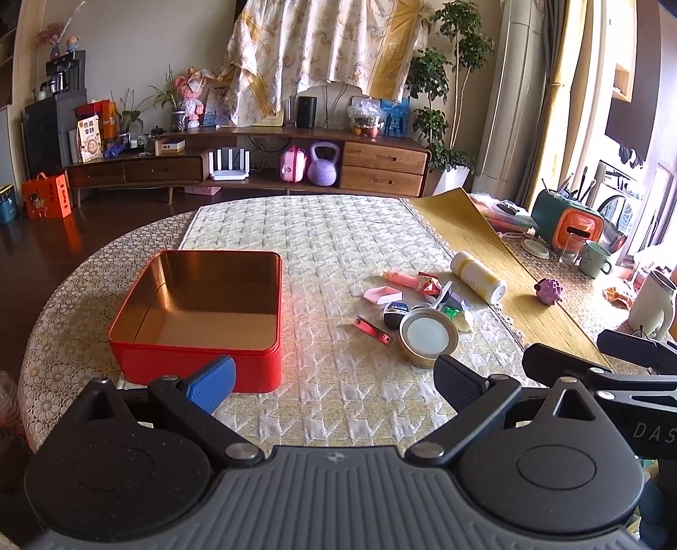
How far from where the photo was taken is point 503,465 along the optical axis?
0.156ft

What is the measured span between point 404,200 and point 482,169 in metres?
1.342

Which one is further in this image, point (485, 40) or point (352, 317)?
point (485, 40)

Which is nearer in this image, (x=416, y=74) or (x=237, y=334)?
(x=237, y=334)

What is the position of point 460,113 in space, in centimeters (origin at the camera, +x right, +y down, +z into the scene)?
(81.0, -108.6, 171.6)

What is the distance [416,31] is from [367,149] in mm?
893

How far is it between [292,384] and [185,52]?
2.223m

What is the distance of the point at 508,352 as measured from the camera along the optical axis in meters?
0.392

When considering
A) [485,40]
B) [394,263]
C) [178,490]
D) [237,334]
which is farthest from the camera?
[485,40]

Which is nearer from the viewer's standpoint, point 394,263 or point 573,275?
point 394,263

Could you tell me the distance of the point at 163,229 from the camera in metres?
0.594

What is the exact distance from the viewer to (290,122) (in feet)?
6.165

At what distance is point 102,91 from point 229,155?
1272mm

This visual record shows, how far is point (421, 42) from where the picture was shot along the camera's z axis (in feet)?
4.921

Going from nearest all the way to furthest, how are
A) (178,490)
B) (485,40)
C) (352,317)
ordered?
(178,490)
(352,317)
(485,40)

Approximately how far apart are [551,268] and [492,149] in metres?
1.411

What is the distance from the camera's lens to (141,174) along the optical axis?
1.681 meters

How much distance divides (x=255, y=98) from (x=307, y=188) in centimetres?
68.4

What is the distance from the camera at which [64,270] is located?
119.5cm

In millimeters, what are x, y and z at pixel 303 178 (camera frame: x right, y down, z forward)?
(-195, -639, 1877)

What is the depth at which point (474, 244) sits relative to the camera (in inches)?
26.68

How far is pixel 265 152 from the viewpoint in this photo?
199.7 cm

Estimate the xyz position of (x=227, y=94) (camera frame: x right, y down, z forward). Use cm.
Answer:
(-67.7, -118.9, 167.0)
